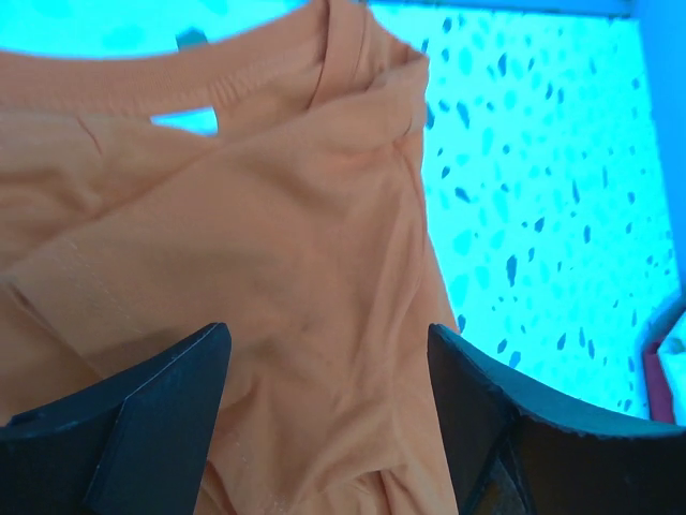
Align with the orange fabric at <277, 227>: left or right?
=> left
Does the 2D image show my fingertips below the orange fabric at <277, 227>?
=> yes
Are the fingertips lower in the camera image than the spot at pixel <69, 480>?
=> no
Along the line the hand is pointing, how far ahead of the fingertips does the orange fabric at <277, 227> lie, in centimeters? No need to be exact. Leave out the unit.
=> 6
